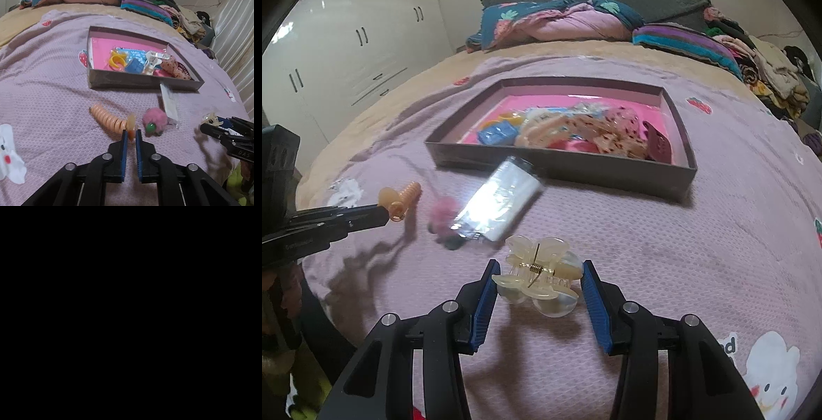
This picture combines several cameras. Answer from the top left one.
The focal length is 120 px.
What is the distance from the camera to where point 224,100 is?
0.35m

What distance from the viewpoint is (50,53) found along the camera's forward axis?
212 mm

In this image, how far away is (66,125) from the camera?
140mm

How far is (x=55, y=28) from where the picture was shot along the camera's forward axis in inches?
11.34

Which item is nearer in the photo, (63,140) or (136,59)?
(63,140)

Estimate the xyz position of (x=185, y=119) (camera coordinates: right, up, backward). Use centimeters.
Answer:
(11.6, -3.2, -21.7)

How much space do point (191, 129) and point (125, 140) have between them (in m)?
0.16

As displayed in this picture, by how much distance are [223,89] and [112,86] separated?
0.52 meters

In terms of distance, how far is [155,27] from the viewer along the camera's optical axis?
0.70 metres

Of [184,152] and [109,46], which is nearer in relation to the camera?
[184,152]

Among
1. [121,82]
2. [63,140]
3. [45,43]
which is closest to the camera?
[63,140]

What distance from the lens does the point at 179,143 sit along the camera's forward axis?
0.18 metres

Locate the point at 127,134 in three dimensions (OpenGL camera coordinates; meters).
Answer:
(0.000, -0.032, -0.118)

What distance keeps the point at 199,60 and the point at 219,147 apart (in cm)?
46.3

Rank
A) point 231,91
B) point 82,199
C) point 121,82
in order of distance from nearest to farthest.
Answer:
1. point 82,199
2. point 121,82
3. point 231,91

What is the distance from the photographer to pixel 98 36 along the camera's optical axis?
0.32 metres

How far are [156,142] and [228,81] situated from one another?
664 millimetres

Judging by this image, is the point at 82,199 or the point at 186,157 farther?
the point at 186,157

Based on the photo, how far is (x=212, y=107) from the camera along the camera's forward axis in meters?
0.28

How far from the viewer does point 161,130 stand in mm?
183

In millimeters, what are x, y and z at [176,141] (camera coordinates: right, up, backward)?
(81, -63, -177)

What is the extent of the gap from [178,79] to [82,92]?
190 mm

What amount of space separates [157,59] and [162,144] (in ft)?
0.61
